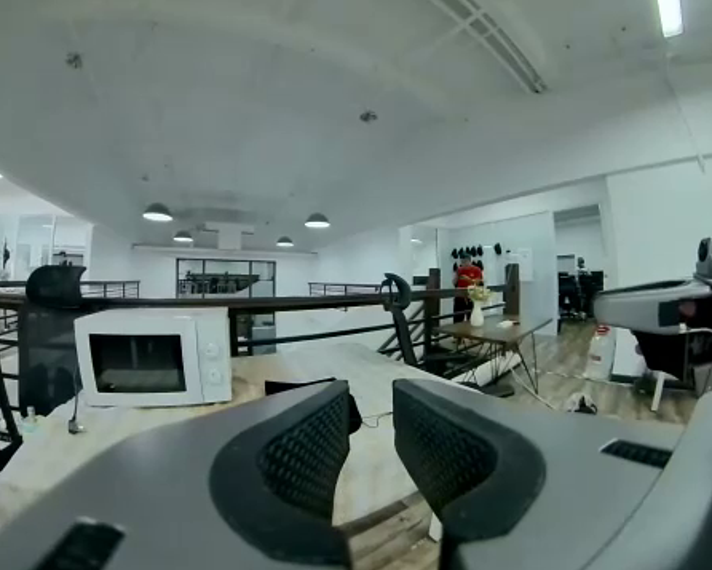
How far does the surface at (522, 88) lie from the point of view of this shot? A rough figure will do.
203 centimetres
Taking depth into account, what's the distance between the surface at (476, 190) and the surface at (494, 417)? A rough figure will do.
363 centimetres
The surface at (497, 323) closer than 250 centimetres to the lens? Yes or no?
yes
